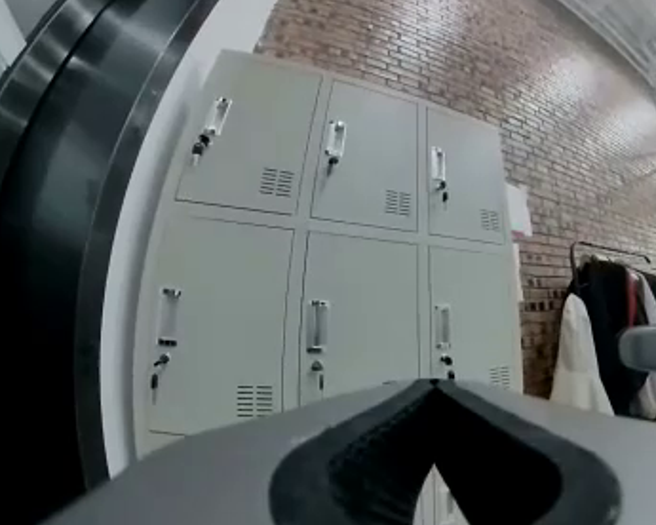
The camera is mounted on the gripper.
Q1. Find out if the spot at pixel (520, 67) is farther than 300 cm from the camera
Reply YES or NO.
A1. NO

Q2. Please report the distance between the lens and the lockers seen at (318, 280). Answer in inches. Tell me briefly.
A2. The lockers seen at (318, 280) lies at roughly 24.3 in from the camera.

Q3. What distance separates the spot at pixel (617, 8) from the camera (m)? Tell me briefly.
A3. The estimated depth of the spot at pixel (617, 8) from the camera is 2.098 m.

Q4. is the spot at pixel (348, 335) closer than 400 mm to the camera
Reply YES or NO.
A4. NO

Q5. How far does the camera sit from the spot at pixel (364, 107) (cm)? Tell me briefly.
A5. From the viewpoint of this photo, the spot at pixel (364, 107) is 72.9 cm away.

